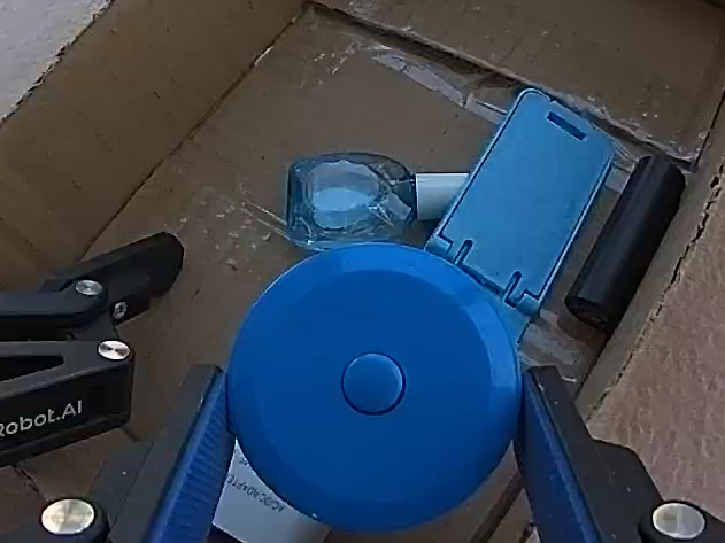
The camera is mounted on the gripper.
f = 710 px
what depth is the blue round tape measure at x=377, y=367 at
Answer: The camera's distance to the blue round tape measure at x=377, y=367 comes out to 10.9 centimetres.
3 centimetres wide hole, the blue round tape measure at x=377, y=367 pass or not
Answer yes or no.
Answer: no
